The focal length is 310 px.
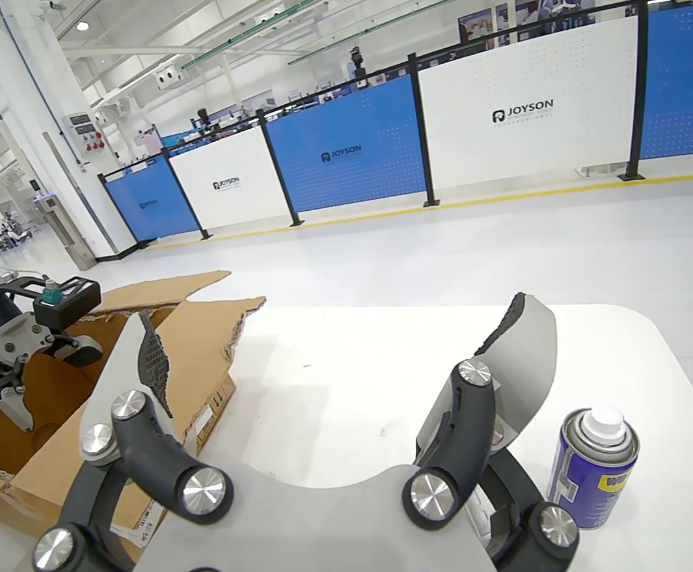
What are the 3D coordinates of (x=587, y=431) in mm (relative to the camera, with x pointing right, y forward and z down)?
(153, 197, 93)

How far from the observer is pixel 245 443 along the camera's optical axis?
380 mm

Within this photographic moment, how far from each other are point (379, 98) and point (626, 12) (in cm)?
180.7

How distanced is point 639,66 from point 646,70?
0.177ft

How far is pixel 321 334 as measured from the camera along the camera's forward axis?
52.3 centimetres

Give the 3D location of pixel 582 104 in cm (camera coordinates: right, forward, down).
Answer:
(162.3, 208.4, -125.0)

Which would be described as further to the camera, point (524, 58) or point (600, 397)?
point (524, 58)

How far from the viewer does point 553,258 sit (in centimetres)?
165.2

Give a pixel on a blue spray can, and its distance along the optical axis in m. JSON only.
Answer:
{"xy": [590, 468], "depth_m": 0.193}

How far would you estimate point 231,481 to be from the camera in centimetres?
6.0

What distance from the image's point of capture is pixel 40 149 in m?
3.206

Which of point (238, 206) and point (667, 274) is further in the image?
point (238, 206)

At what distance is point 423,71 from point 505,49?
568 mm

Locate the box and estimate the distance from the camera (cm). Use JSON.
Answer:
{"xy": [192, 339], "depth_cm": 30.5}

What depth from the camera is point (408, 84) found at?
2.365 metres

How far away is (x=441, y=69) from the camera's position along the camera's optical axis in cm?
224.4

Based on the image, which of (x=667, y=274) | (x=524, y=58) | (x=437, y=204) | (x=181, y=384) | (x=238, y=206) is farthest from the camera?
(x=238, y=206)

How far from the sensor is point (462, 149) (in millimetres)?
2477

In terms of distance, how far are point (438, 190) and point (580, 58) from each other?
1.281 metres
